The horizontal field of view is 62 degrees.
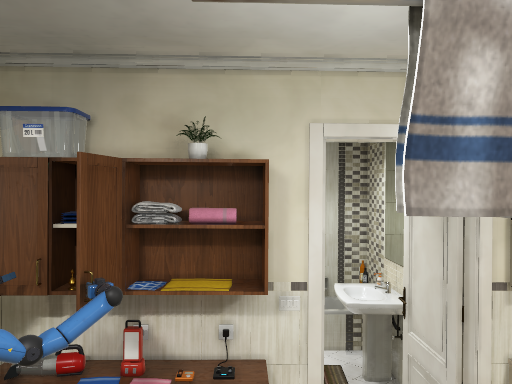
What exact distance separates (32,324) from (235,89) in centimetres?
175.1

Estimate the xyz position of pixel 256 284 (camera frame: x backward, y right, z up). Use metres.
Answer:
(-2.293, 0.003, -0.497)

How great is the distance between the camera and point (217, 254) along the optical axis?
241.8 cm

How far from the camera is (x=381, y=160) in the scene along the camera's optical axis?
5.015 m

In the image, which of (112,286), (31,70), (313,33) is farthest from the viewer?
(31,70)

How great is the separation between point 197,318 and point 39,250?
35.89 inches

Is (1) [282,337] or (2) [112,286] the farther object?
(1) [282,337]

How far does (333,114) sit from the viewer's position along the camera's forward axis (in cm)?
244.3

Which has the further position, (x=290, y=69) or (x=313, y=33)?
(x=290, y=69)

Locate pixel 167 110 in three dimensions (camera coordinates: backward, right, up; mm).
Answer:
(-2417, -501, 462)

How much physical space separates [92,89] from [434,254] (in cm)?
241.3

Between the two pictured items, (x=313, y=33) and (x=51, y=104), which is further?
(x=51, y=104)

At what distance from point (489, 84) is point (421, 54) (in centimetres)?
6.0

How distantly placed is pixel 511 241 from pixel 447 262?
39.2 centimetres

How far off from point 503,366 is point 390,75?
1.809m

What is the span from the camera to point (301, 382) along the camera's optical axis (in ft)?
8.026

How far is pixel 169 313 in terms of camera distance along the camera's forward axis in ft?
7.949

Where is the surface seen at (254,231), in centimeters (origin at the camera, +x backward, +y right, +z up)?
(-242.3, -0.9, -22.4)

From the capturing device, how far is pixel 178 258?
241.2 cm

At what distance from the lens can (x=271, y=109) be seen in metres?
2.433

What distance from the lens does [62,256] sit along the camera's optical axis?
7.328 feet

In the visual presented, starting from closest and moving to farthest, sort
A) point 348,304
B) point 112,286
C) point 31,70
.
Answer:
1. point 112,286
2. point 31,70
3. point 348,304

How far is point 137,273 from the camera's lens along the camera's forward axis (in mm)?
2366
